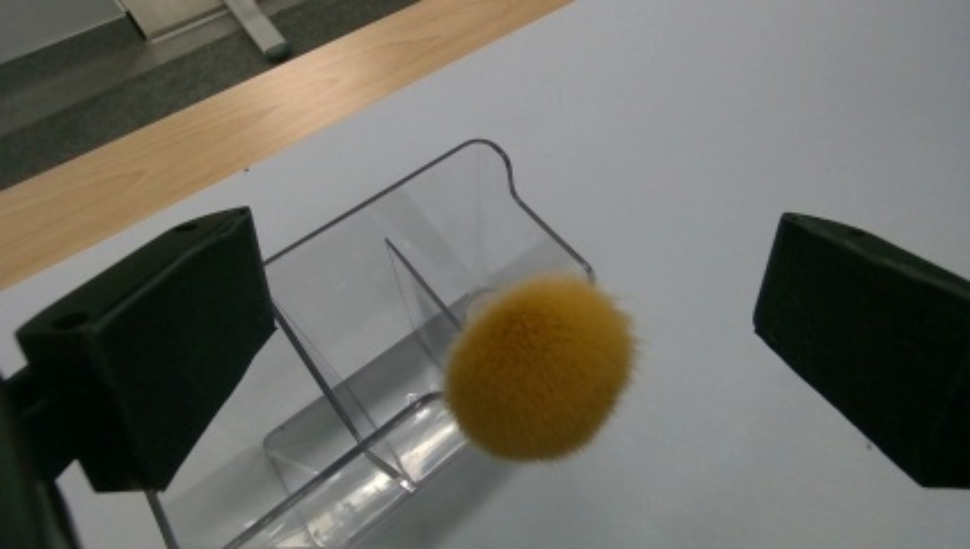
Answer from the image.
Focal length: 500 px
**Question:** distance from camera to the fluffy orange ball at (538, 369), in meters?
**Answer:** 0.073 meters

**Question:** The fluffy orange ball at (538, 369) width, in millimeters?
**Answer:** 27 millimeters

